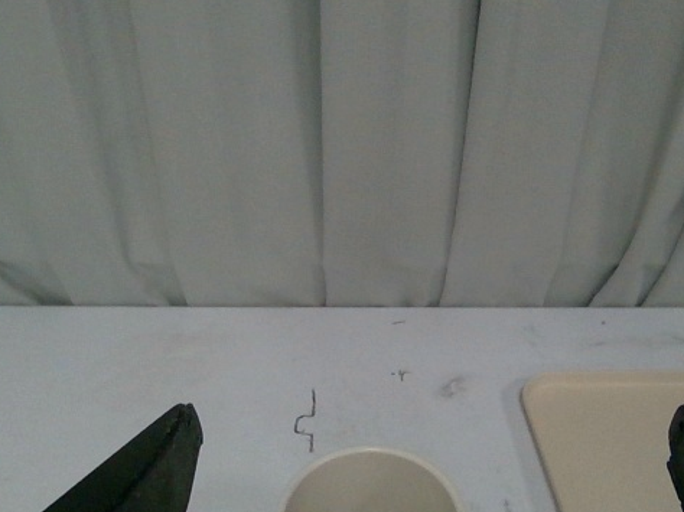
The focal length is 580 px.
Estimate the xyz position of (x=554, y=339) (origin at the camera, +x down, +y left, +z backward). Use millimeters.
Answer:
(83, -210, -555)

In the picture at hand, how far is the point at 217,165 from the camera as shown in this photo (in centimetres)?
50.0

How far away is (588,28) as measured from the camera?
1.449ft

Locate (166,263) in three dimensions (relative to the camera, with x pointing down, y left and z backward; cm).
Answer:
(0.8, 17.1, -57.2)

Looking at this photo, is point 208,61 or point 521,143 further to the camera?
point 521,143

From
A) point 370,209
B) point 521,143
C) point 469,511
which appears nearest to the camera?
point 469,511

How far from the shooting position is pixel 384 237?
0.542 m

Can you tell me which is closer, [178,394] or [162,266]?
[178,394]

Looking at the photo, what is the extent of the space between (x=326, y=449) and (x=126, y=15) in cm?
36.1

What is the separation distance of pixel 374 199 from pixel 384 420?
0.192 metres

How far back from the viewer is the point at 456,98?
1.532ft

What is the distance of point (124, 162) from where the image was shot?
1.682 ft

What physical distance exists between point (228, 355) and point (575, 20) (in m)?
0.405

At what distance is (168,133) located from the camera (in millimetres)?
484

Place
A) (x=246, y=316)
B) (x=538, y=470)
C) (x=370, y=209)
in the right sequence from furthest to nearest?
(x=246, y=316) > (x=370, y=209) > (x=538, y=470)

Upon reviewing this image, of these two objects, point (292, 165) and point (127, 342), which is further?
point (127, 342)

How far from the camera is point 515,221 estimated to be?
0.530m

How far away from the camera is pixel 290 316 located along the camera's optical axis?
598mm

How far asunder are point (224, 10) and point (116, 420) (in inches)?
12.92

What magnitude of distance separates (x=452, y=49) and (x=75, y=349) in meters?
0.429

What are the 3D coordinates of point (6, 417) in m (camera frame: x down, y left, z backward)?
(0.131, 0.271, -0.469)

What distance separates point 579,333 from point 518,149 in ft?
0.668

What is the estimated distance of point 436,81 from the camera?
0.458 metres
